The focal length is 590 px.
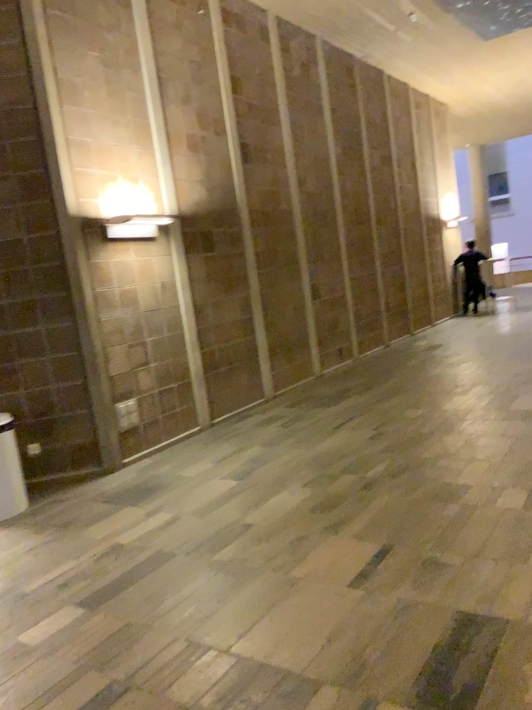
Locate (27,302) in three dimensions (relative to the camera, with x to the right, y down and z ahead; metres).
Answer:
(-1.91, -0.36, 4.74)

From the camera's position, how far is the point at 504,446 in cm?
425

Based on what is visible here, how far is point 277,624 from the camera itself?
2.50 meters

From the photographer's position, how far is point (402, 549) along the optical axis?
9.80ft

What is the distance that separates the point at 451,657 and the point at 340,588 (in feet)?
2.17

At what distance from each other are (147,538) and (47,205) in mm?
2814

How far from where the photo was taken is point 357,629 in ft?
7.82

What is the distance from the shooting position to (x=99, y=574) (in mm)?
3193

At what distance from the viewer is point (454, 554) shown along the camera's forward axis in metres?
2.85

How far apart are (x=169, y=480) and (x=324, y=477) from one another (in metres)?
1.24

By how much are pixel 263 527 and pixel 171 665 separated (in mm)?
1252

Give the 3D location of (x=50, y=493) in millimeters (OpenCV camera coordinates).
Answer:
(-1710, 1164, 4684)

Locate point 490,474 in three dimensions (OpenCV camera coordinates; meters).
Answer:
(1.45, 0.81, 3.78)

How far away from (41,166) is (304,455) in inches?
124

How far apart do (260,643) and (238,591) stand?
0.45 metres

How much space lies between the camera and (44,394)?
4.80 meters

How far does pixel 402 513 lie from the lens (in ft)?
11.2

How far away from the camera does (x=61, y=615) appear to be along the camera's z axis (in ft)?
9.25
